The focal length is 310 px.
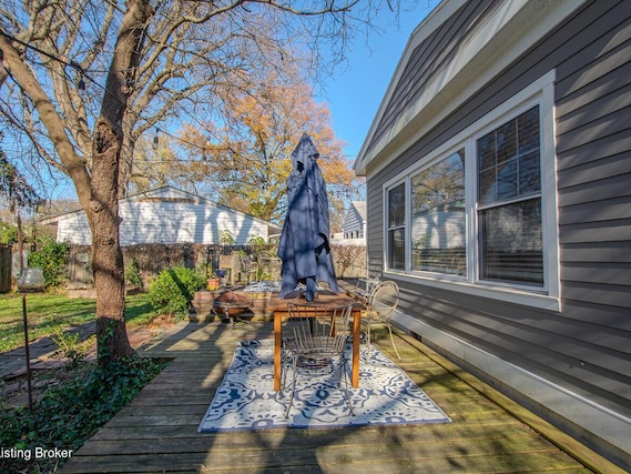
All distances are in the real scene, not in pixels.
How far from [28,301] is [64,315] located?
2881mm

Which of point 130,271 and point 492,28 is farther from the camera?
point 130,271

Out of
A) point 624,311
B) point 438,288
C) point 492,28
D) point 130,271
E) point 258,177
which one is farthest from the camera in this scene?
point 258,177

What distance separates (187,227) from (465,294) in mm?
12423

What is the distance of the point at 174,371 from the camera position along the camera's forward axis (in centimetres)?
321

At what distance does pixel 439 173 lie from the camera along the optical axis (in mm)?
4074

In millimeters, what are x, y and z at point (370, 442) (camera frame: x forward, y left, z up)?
(2050, -357, -1337)

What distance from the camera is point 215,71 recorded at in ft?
20.0

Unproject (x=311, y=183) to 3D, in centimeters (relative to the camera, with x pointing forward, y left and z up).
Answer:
(303, 5, 51)

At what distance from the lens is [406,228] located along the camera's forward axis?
491cm

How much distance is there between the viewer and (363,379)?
121 inches

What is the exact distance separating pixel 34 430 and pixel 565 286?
13.1ft

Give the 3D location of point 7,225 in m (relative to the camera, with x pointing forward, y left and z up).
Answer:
(10.31, 10.59, 0.38)

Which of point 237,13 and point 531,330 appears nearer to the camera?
point 531,330

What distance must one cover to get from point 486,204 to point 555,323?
125 cm

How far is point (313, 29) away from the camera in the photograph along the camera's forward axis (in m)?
4.92

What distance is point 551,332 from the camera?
234 cm

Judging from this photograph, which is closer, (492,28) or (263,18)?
(492,28)

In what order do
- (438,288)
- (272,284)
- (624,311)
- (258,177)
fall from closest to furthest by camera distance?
(624,311)
(438,288)
(272,284)
(258,177)

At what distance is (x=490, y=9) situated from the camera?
2850mm

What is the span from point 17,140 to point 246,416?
5320mm

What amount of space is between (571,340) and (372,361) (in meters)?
1.91

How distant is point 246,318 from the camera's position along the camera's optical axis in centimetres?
580
